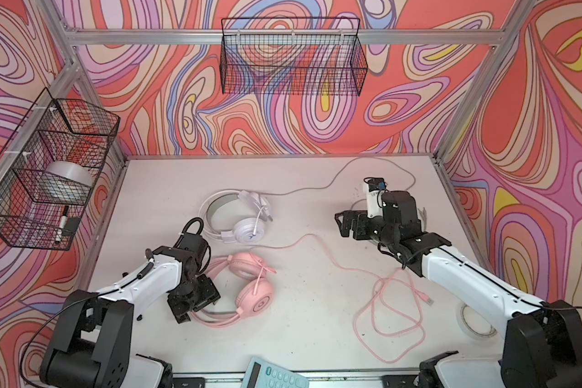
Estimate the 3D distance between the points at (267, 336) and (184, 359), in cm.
21.1
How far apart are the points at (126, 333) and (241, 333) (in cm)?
43.8
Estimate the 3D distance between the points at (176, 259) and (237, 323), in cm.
30.5
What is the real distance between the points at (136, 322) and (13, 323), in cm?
25.6
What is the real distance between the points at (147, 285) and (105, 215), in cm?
67.8
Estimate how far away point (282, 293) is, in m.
0.913
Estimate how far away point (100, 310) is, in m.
0.474
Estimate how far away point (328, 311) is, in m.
0.875
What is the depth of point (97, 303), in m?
0.474
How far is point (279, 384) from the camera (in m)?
0.742
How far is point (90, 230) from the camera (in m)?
1.065
